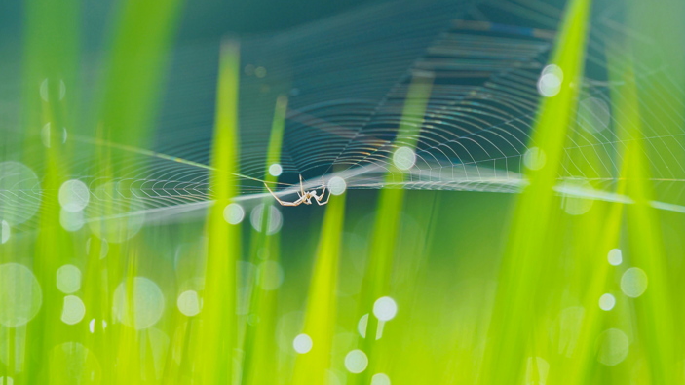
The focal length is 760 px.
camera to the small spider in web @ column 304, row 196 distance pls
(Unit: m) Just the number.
0.176
